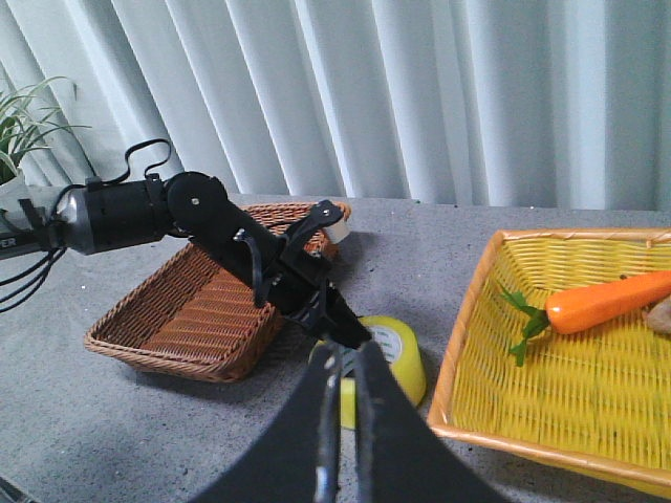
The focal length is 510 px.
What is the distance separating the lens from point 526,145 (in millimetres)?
742

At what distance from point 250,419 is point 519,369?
0.273 meters

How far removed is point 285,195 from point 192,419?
0.550 meters

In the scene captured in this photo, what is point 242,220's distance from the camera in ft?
1.541

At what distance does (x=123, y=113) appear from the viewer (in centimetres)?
112.0

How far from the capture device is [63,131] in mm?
1296

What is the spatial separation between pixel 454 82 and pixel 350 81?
167 mm

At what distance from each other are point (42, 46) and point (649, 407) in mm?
1287

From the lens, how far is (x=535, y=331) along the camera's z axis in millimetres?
500

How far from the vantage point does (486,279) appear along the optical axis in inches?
20.84

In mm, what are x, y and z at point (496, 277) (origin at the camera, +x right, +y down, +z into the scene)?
(165, 39, 543)

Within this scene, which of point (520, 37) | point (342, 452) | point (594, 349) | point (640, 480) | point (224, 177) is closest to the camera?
point (342, 452)

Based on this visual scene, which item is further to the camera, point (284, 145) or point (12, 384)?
point (284, 145)

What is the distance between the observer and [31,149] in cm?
132.5

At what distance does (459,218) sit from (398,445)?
2.364 feet

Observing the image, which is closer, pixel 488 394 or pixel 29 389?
pixel 488 394

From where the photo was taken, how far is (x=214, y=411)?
55.7 cm

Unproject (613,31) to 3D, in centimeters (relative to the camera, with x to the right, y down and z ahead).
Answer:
(31.6, -24.1, 59.7)

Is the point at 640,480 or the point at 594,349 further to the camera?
the point at 594,349

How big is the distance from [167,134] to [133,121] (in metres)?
0.073

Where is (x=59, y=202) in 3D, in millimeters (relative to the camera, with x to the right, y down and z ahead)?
(-228, -31, 422)

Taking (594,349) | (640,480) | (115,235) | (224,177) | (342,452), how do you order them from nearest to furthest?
(342,452)
(640,480)
(115,235)
(594,349)
(224,177)

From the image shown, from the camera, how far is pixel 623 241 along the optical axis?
0.523m
